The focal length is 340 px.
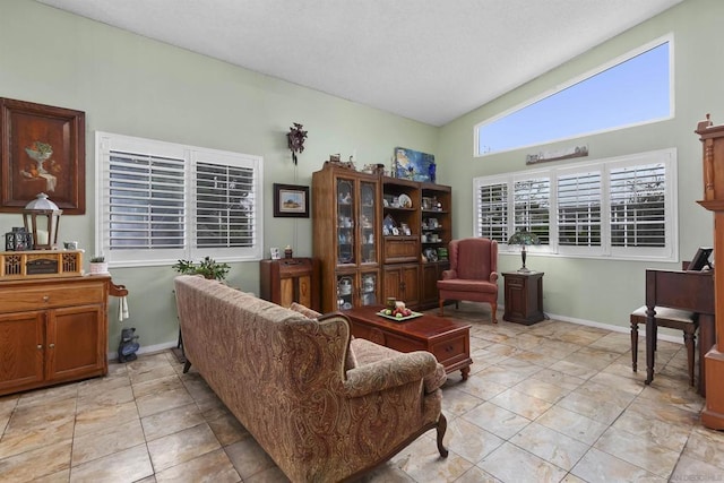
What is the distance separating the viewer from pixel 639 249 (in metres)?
4.23

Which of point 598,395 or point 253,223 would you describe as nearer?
point 598,395

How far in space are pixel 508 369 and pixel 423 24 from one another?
12.1ft

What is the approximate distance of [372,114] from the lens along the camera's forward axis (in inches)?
218

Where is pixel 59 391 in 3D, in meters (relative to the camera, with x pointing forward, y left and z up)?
(2.75, 2.48, -1.24)

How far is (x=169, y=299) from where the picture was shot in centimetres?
377

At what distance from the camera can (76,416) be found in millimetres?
2377

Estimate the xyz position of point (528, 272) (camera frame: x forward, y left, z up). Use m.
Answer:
(4.89, -2.43, -0.44)

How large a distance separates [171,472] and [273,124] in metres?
3.86

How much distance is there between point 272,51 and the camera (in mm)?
3920

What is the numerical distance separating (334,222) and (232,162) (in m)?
1.46

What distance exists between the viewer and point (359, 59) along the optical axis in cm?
421

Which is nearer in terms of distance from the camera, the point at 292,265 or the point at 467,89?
the point at 292,265

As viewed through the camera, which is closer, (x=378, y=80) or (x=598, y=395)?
(x=598, y=395)

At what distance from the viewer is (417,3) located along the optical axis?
3.34 m

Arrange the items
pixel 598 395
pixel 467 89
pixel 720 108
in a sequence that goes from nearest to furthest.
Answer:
1. pixel 598 395
2. pixel 720 108
3. pixel 467 89

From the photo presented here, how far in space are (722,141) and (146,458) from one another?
4.01 m

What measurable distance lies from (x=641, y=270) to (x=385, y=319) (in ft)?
11.4

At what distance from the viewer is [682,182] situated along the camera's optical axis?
3891 millimetres

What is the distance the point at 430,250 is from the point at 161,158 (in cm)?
428

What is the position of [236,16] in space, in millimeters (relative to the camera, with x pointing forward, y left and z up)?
(3316, 1236, 2226)

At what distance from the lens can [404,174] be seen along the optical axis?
5.94m

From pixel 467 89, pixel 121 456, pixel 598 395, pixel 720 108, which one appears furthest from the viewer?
pixel 467 89
